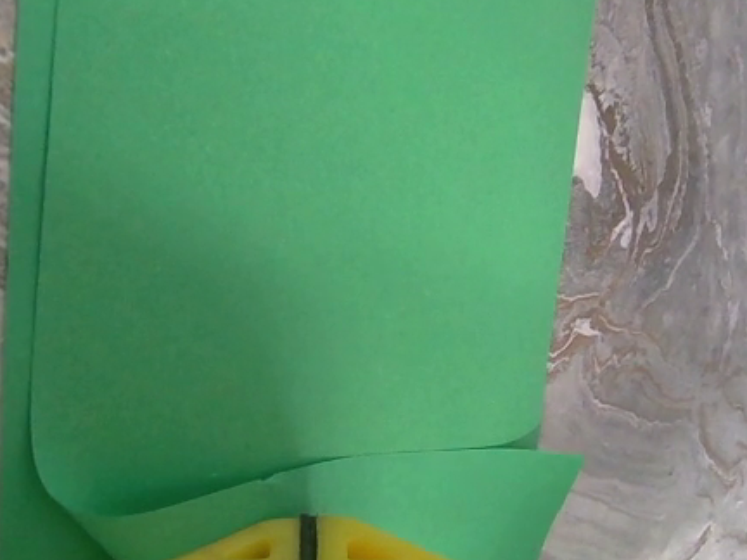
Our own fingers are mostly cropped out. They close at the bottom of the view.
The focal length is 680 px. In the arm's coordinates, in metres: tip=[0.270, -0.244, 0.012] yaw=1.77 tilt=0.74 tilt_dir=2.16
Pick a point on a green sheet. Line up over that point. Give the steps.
Green sheet: at (293, 190)
Spot straight below the gripper: (293, 551)
Gap right in the image ≈ -0.001 m
Gap up in the image ≈ 0.050 m
Image right, in the arm's axes = (cos(yaw), sin(yaw)) = (cos(1.77), sin(1.77)) = (-0.198, 0.980)
Image up, in the arm's axes = (-sin(yaw), cos(yaw)) = (-0.980, -0.198)
Move = gap right × image right + gap up × image up = -0.001 × (-0.198, 0.980) + 0.050 × (-0.980, -0.198) = (-0.049, -0.011) m
Goal = tip + move = (0.270, -0.244) + (-0.049, -0.011) = (0.221, -0.255) m
Length of the move = √((-0.049)² + (-0.011)²) = 0.050 m
Lined up to begin with (within 0.02 m)? 0.050 ≥ 0.02, so no
